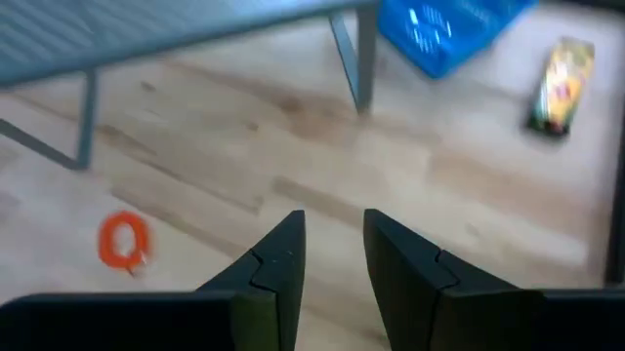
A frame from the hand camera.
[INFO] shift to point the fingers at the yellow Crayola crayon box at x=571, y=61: Right 10 inches, up 2 inches.
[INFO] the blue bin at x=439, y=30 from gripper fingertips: 11 inches.
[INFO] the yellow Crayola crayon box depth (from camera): 12 inches.
